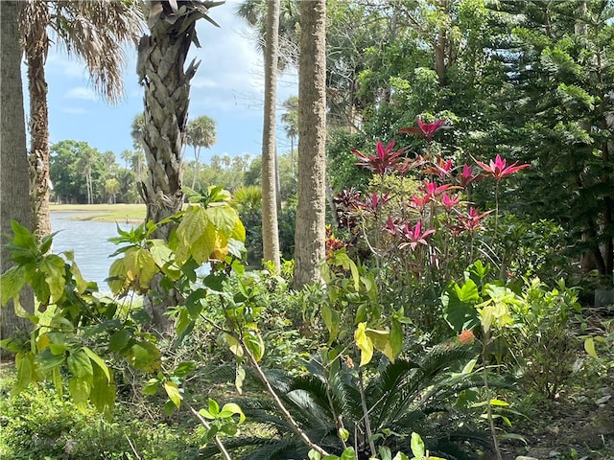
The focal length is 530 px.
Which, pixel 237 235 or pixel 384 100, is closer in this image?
pixel 237 235

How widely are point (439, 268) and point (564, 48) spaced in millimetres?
3517

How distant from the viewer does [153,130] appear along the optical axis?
396cm

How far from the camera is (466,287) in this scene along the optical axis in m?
1.74

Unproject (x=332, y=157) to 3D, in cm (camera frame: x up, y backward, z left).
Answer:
(191, -1391, -67)

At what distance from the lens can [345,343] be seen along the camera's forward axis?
2.03m

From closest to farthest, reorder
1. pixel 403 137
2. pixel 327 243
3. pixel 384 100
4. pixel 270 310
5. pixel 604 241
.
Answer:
pixel 270 310 < pixel 604 241 < pixel 327 243 < pixel 403 137 < pixel 384 100

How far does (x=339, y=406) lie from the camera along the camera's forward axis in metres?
2.24

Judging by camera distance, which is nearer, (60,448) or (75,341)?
(75,341)

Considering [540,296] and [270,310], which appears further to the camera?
[270,310]

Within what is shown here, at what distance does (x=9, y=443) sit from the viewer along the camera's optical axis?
9.37 feet

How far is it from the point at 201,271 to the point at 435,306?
187 centimetres

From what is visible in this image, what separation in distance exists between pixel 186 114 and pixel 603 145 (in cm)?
444

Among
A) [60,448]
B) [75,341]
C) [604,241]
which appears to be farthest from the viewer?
[604,241]

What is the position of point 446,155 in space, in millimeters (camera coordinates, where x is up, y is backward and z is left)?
(1627, -11516, -3055)

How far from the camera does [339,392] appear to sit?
7.47 ft

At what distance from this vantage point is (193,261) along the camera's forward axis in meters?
1.25

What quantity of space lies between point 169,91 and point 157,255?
2915 mm

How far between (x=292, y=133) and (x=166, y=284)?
27.5 metres

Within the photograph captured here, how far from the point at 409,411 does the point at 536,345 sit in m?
0.99

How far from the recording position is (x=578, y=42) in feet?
19.6

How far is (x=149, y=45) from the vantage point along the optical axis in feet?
12.9

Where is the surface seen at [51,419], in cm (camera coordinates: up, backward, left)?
(-110, -304, 148)
